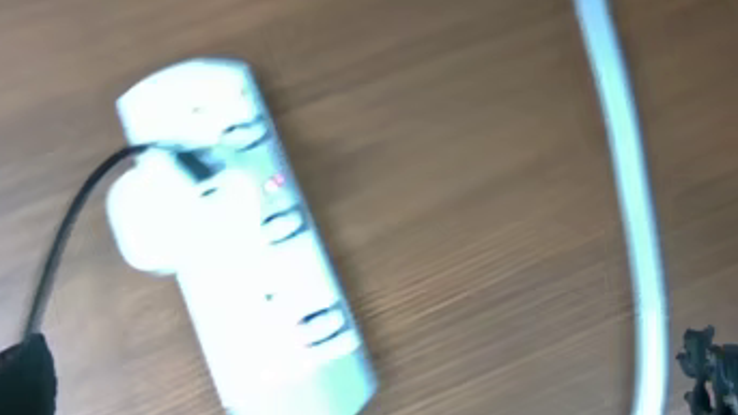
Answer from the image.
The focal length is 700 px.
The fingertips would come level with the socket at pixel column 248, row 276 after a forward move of 21.0 cm.
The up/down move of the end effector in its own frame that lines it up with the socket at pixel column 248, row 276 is 13.9 cm down.
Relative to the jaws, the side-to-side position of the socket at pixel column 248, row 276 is 7.2 cm left.
